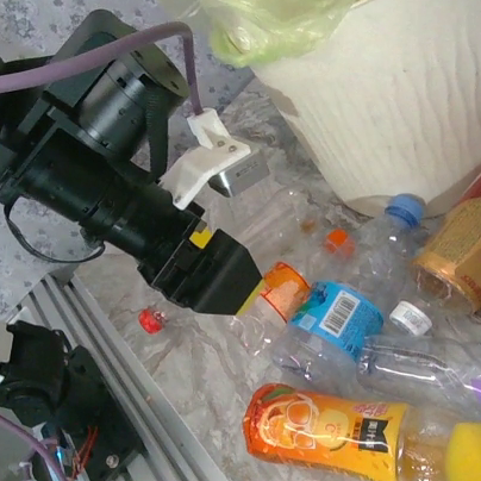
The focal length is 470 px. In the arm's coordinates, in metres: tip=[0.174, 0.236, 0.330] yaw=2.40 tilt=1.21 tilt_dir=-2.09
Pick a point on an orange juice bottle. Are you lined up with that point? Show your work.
Orange juice bottle: pixel (331, 422)
Where the gripper would land if lowered vertically: below the image
Gap right in the image ≈ -0.048 m
Gap up in the image ≈ 0.105 m
Image right, in the arm's axes = (cos(yaw), sin(yaw)) = (cos(2.40), sin(2.40)) = (-0.737, 0.675)
Image up, in the arm's axes = (-sin(yaw), cos(yaw)) = (-0.675, -0.737)
Move = gap right · image right + gap up · image up = -0.048 · (-0.737, 0.675) + 0.105 · (-0.675, -0.737) = (-0.035, -0.110) m
Target = tip + move = (0.174, 0.236) + (-0.035, -0.110) = (0.139, 0.126) m
Distance to move = √((-0.035)² + (-0.110)²) = 0.115 m
Lined up (within 0.02 m)? 0.115 ≥ 0.02, so no
